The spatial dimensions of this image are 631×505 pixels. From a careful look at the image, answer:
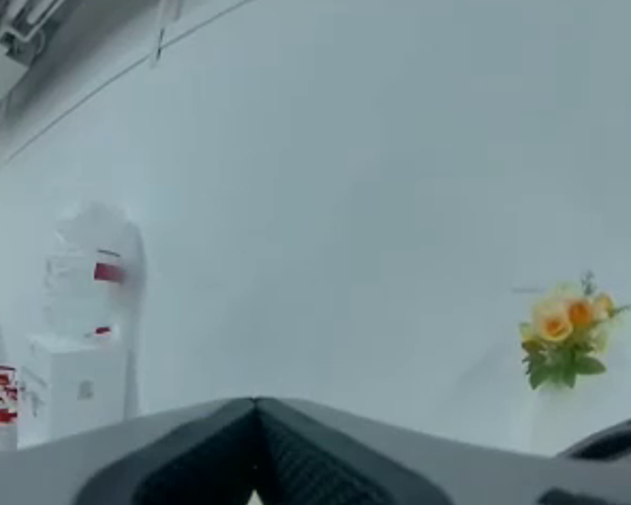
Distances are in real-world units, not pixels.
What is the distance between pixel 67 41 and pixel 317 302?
2.701 m

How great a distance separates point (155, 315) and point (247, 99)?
0.706 metres

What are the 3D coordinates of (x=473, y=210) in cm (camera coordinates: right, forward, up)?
(30.3, 60.3, 7.7)

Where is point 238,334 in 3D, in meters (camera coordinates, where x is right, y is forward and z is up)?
(-0.183, 0.755, -0.202)

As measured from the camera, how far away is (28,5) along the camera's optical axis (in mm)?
1195

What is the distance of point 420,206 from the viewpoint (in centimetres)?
64.4

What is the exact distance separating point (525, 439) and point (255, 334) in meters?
0.583

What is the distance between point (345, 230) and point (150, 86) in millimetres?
1033

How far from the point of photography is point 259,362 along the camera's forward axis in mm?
720

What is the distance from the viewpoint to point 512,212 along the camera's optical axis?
57.4cm

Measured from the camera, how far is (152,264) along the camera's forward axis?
91.6 centimetres

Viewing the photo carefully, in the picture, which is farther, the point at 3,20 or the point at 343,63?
the point at 3,20

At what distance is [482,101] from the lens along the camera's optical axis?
0.622m

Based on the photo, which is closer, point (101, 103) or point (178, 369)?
point (178, 369)

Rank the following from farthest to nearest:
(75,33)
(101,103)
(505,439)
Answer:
(75,33) → (101,103) → (505,439)

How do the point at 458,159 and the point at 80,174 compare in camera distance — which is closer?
the point at 458,159

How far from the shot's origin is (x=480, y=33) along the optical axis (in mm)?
636

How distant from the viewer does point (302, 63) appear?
0.815 meters

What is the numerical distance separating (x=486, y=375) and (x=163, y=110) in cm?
123.0

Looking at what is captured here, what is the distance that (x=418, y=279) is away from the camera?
0.625m

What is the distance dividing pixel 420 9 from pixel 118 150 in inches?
45.87

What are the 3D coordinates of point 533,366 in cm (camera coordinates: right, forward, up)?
(29.3, 39.3, -14.9)

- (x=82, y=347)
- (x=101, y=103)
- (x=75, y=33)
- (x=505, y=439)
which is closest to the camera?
(x=505, y=439)
